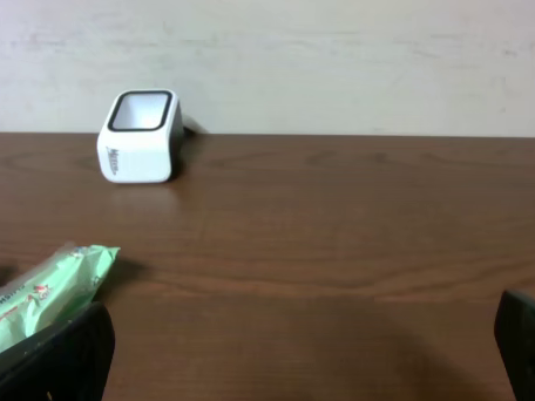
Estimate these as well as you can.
**Would shifting the gripper to the left, as the camera sees it, shrink its sideways misalignment with the teal pack?**
Yes.

**Which side of centre would the teal pack appear on in a copy of this photo wrongly mirrored left-to-right once, right or left?**
Right.

